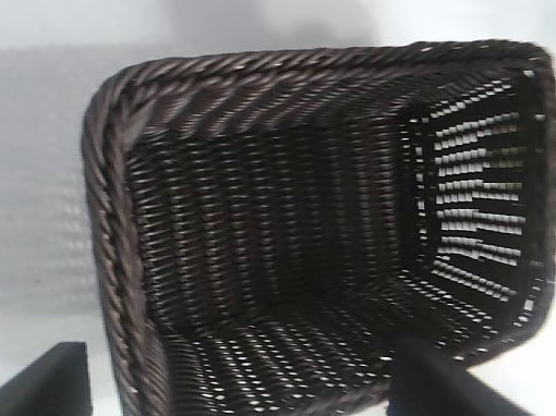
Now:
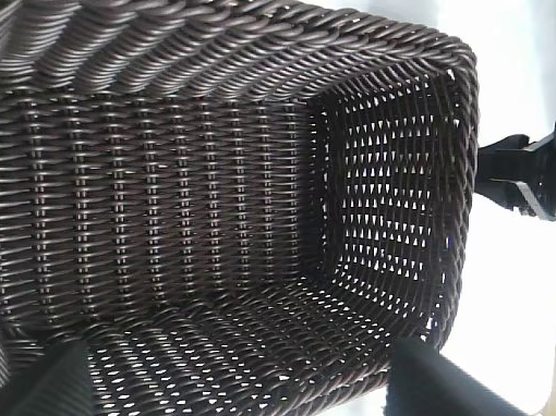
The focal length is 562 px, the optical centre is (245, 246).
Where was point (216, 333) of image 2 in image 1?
[325, 324]
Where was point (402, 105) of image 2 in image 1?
[486, 105]
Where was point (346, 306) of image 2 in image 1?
[446, 294]
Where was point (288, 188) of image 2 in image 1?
[383, 192]
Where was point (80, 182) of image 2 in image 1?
[205, 209]
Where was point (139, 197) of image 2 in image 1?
[251, 216]
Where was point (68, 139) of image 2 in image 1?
[194, 178]
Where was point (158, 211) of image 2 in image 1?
[268, 226]
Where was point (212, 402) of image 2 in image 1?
[323, 379]
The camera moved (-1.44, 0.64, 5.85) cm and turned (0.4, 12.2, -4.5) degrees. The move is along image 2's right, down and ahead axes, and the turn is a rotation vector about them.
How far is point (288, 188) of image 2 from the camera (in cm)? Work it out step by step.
Match in image 1: (383, 192)
Lens distortion: small
With the camera's turn undone = (383, 192) rotated by (-0.4, -12.2, 4.5) degrees = (264, 204)
Parallax in x = 264 - 288 = -24 px
Pixels from centre = 264 - 245 = 19 px
Depth = (focal length * move right - pixels from centre * move ahead) / parallax = (562 * (-1.44) - 19 * 5.85) / (-24) = (-809.28 - 111.15) / (-24) = -920.43 / (-24) = 38.4 cm
